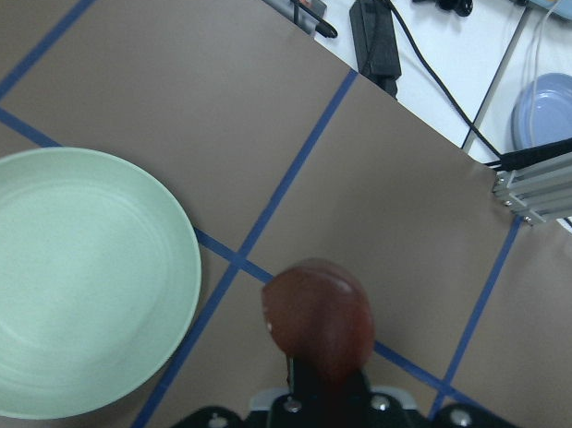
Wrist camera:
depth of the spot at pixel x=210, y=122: 398 millimetres
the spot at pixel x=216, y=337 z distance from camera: 367 millimetres
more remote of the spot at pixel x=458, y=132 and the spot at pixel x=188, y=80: the spot at pixel x=458, y=132
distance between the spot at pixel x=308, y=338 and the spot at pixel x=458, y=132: 468 millimetres
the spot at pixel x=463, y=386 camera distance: 430 millimetres
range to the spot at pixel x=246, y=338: 375 millimetres
